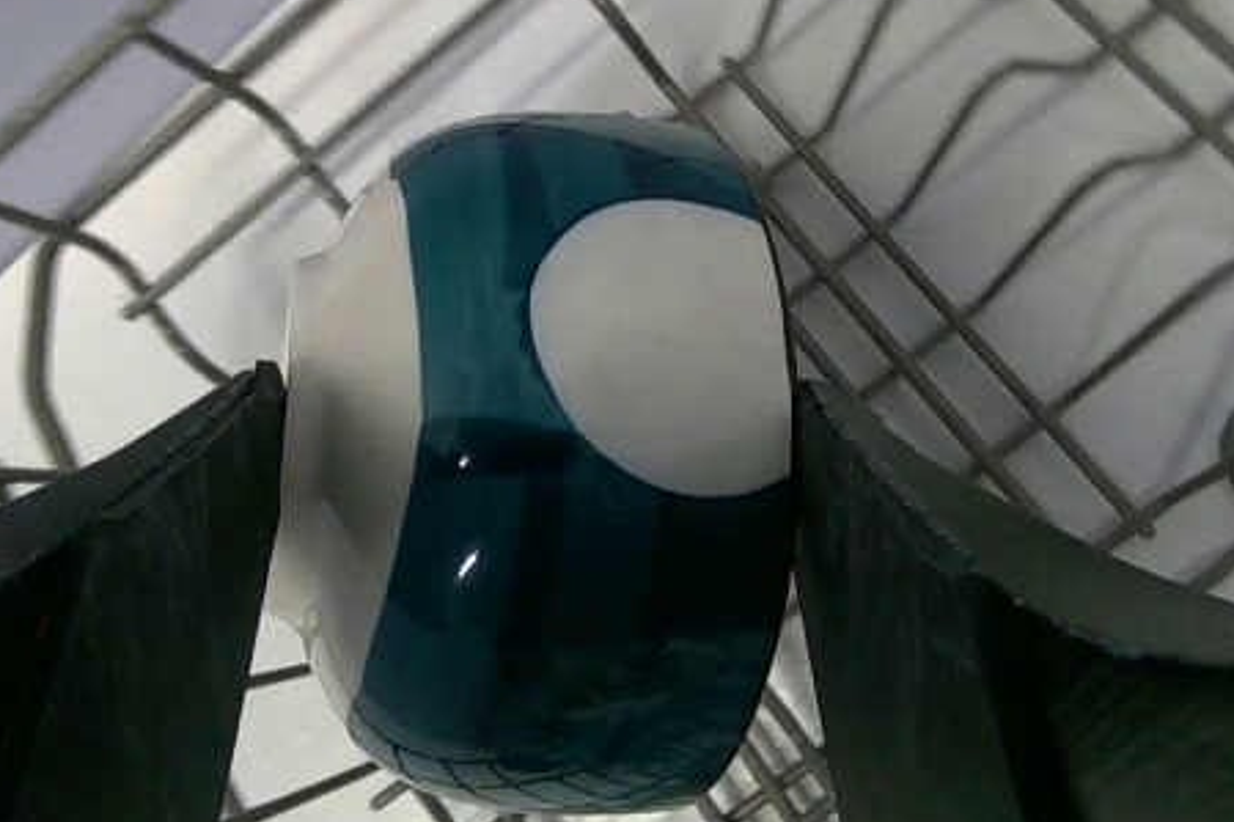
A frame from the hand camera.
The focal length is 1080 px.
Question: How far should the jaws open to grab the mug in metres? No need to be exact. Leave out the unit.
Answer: 0.06

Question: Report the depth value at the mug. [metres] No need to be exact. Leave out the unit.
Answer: 0.12

